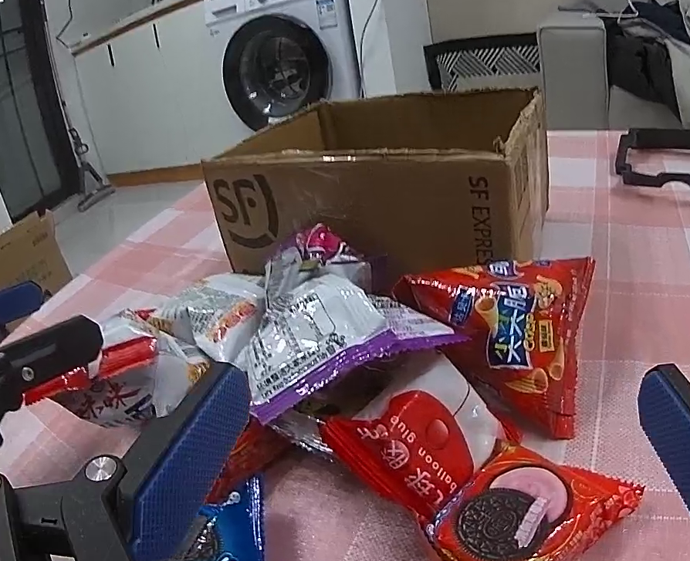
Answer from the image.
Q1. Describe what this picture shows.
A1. A pile of colorful packaged snacks lies in front of an open cardboard box on a pink-and-white checked tablecloth, with gripper fingers at the edges and a home interior behind.

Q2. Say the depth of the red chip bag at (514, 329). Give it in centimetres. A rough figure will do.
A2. 21cm

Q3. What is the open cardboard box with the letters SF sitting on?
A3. It is sitting on a table covered with a pink-and-white checked cloth.

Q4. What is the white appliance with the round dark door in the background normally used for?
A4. It is normally used for washing clothes.

